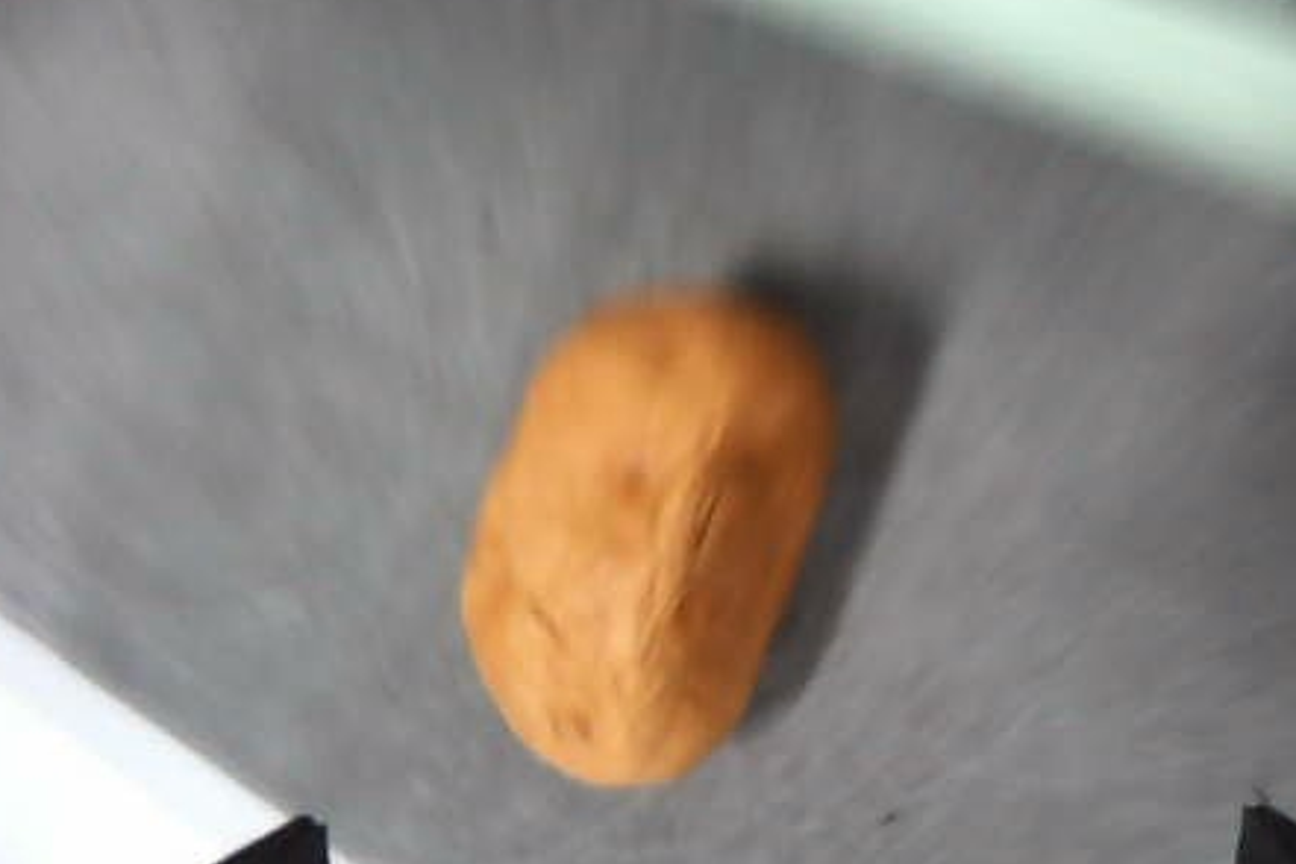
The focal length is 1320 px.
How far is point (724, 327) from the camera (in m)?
0.233
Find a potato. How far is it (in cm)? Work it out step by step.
Pixel: (662, 471)
Endpoints: (554, 766), (729, 295)
Apparent size = √((729 - 554)² + (766 - 295)²) = 502 px
Actual size ≈ 9.2 cm
Distance = focal length · actual size / apparent size = 1320 · 9.2 / 502 = 24.2 cm
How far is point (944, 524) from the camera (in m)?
0.253
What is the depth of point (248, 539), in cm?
31.3
